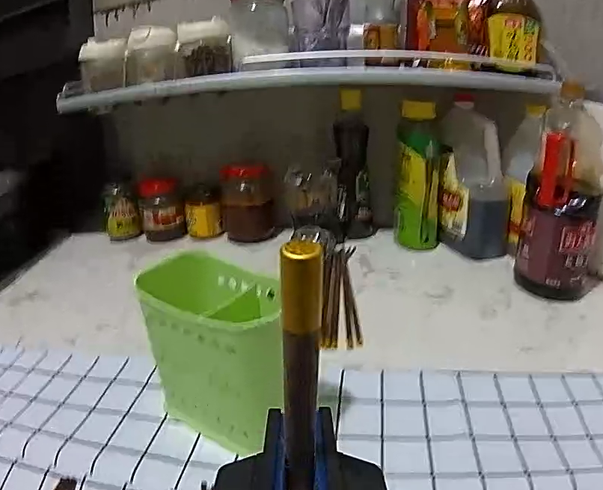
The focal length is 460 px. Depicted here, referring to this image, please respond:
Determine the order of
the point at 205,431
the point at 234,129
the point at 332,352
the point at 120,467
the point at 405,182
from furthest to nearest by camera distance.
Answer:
the point at 234,129
the point at 405,182
the point at 332,352
the point at 205,431
the point at 120,467

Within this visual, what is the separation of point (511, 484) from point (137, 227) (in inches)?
30.47

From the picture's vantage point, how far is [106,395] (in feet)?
1.388

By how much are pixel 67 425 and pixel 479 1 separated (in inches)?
30.81

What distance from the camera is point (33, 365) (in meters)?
0.473

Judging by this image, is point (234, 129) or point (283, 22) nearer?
point (283, 22)

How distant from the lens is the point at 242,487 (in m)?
0.082

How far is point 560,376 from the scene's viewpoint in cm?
42.2

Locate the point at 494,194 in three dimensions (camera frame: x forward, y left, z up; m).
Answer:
(0.677, -0.300, 0.086)

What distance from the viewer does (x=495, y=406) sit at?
15.26 inches

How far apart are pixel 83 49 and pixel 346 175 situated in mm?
504

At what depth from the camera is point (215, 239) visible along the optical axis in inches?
32.76

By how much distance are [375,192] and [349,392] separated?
450 mm

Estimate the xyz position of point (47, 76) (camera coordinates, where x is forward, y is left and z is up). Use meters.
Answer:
(0.771, 0.494, 0.350)

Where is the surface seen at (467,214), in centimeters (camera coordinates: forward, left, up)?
(69.6, -26.2, 5.3)

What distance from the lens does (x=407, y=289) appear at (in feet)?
2.050

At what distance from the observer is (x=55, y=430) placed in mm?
367

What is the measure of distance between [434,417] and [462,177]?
1.417 feet

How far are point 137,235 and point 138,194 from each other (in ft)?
0.262

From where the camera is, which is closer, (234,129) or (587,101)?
(587,101)

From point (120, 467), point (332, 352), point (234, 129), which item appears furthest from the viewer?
point (234, 129)

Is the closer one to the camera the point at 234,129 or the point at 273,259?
the point at 273,259

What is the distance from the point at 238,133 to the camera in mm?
811
